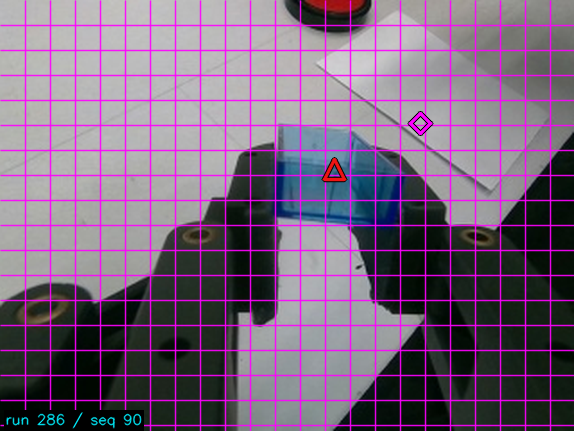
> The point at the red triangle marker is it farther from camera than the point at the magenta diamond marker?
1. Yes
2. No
2
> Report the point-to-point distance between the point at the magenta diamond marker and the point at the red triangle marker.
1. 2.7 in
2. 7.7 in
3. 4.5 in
2
